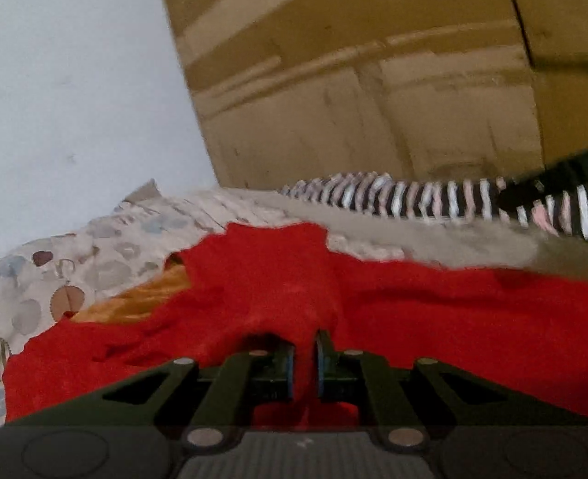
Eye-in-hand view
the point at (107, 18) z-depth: 1098 millimeters
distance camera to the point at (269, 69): 1045 millimeters
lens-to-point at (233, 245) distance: 411 millimeters
